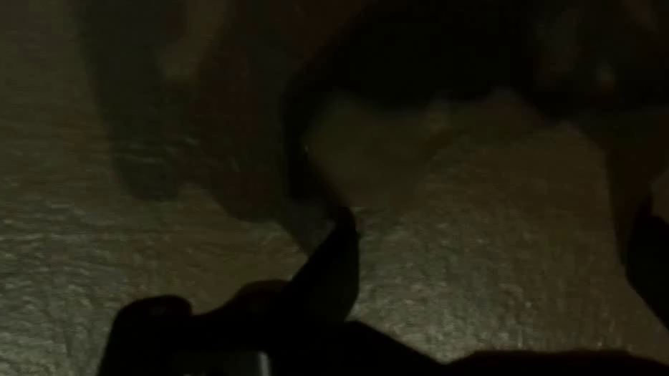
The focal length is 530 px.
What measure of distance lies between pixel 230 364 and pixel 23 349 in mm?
72

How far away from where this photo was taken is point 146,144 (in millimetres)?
131

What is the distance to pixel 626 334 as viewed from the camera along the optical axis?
0.521ft

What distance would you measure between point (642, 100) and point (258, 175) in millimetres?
102

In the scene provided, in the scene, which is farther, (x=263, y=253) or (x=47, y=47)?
(x=263, y=253)

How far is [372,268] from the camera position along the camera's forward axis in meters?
0.146

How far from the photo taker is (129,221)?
0.455 ft

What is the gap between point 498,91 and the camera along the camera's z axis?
12.8 cm

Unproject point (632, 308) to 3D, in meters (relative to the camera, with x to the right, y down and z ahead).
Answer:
(0.092, 0.037, 0.155)

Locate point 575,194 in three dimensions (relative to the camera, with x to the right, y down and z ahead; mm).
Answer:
(67, 2, 140)

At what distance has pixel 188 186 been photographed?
5.34 inches

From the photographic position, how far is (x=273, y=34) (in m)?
0.123

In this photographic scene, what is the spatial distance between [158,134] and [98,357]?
0.068 meters

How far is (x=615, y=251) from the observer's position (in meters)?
0.147

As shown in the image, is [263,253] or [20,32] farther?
[263,253]

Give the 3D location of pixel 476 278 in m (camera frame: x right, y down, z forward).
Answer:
(0.041, 0.026, 0.149)

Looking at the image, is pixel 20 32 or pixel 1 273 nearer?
pixel 20 32

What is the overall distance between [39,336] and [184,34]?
3.59 inches

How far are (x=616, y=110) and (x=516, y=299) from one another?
0.061 meters

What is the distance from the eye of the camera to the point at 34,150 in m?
0.131

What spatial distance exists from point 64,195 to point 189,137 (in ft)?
0.111
